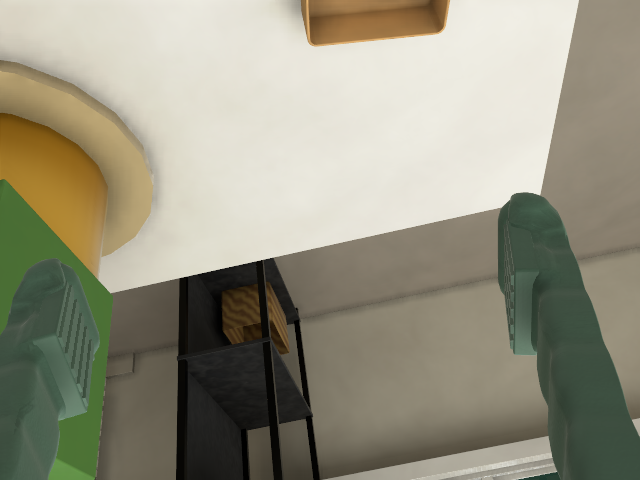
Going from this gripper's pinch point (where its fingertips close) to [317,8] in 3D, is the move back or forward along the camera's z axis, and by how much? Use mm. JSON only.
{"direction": "forward", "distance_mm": 461}

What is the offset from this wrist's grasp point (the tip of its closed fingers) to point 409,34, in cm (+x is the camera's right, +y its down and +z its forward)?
(10.5, -23.1, 43.9)

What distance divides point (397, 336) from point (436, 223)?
0.586m

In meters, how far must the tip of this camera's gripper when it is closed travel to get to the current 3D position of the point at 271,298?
2.074

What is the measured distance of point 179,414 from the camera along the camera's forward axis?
166.0 centimetres

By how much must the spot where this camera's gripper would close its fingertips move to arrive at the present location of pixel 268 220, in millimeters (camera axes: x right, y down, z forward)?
(-74, -41, 742)

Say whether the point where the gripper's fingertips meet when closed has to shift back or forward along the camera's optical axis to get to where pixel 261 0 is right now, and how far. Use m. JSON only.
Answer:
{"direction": "forward", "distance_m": 0.448}

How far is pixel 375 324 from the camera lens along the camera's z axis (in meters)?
2.584

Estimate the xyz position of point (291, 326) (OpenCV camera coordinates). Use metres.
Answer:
(-0.133, 0.403, 2.655)

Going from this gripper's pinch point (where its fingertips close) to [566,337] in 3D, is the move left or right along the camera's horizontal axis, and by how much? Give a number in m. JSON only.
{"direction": "right", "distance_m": 0.058}

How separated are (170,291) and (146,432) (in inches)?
25.59

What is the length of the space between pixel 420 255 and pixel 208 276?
2.875 feet

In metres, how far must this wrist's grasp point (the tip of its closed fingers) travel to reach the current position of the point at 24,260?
0.395

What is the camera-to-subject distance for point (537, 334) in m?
0.138

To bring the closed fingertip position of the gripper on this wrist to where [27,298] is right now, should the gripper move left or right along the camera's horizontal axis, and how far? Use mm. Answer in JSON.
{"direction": "left", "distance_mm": 71}

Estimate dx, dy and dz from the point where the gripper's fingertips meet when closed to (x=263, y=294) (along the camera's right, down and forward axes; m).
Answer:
(-0.175, 0.167, 1.676)

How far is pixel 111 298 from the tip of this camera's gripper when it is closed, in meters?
0.515

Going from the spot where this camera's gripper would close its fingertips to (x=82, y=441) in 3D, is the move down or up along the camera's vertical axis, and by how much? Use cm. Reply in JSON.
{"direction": "down", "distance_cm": 17.2}

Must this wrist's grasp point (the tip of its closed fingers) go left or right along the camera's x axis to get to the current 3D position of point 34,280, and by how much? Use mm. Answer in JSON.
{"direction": "left", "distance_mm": 71}

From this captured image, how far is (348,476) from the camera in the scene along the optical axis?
2.096m
